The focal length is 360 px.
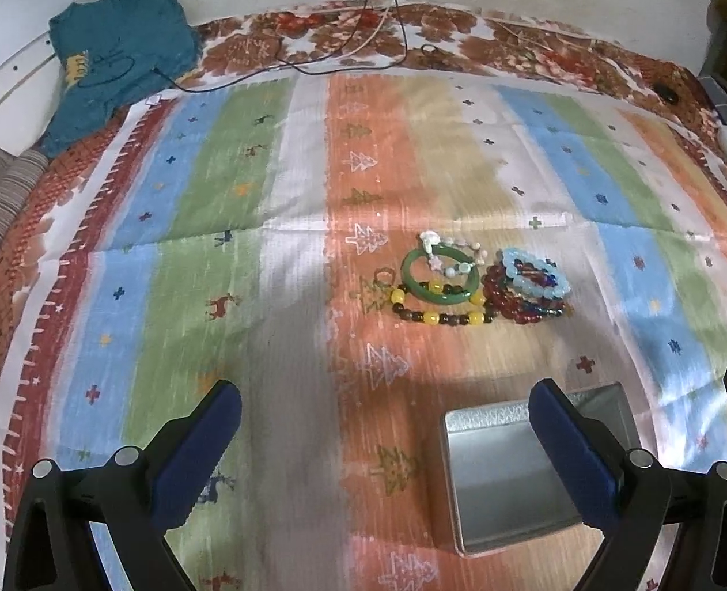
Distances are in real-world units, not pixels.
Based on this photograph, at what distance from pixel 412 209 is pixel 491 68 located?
515 millimetres

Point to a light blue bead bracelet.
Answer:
(538, 275)

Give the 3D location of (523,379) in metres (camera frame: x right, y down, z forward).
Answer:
(0.135, 0.073, 0.274)

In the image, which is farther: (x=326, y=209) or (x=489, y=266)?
(x=326, y=209)

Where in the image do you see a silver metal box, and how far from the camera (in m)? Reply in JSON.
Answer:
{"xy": [512, 488], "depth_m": 0.221}

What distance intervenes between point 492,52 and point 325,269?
27.97 inches

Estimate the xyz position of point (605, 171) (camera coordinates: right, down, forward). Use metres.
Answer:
(0.378, -0.194, 0.436)

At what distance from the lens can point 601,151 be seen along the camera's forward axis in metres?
0.470

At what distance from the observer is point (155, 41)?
56.3 centimetres

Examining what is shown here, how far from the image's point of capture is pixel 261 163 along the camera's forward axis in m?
0.417

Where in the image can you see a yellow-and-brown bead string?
(435, 317)

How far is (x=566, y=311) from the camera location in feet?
1.004

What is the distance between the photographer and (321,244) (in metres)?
0.343

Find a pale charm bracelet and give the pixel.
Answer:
(454, 252)

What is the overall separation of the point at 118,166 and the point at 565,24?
117.2 cm

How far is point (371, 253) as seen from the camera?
34.0cm

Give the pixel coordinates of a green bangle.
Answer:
[440,279]

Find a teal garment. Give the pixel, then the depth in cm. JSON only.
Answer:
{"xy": [120, 56], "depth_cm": 52.0}

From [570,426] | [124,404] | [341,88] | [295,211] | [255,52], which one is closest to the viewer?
[570,426]

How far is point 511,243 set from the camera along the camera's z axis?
350 mm

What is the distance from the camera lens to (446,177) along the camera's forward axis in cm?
40.5

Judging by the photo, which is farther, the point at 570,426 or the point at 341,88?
the point at 341,88

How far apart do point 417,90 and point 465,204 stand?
11.55 inches
